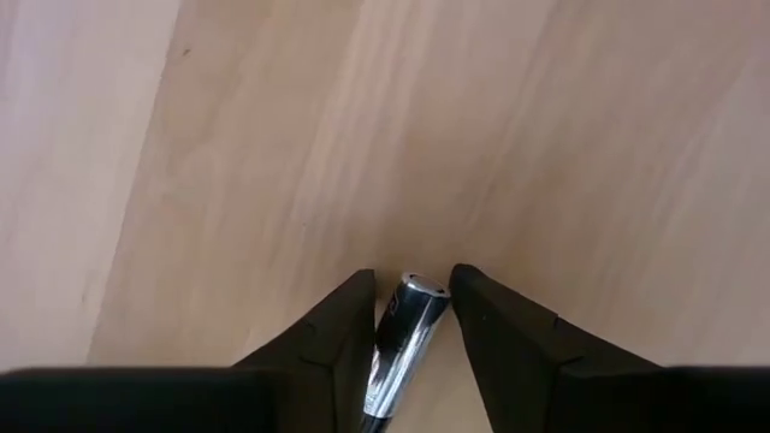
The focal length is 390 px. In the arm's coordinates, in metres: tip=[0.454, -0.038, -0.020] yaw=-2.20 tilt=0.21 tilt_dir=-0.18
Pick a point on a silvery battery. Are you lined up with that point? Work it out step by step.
Silvery battery: pixel (409, 324)
Where the gripper would land: (424, 288)
Gap right in the picture ≈ -0.003 m
Gap up in the picture ≈ 0.000 m
Picture right, in the arm's axes = (cos(yaw), sin(yaw)) = (cos(-2.20), sin(-2.20)) = (-0.589, -0.808)
Picture up, in the arm's axes = (-sin(yaw), cos(yaw)) = (0.808, -0.589)
Move = gap right × picture right + gap up × picture up = -0.003 × (-0.589, -0.808) + 0.000 × (0.808, -0.589) = (0.002, 0.002) m
Goal = tip + move = (0.454, -0.038) + (0.002, 0.002) = (0.456, -0.036) m
Length of the move = √(0.002² + 0.002²) = 0.003 m
Lined up (within 0.02 m)? 0.003 < 0.02, so yes
